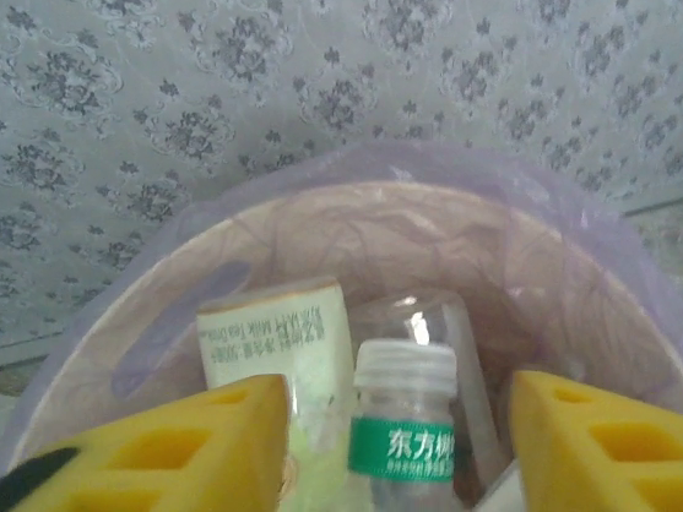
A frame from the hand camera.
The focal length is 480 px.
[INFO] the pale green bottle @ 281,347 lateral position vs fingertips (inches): left 1.8
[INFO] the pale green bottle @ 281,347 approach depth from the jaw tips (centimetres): 8.0
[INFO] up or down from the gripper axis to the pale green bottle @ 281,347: down
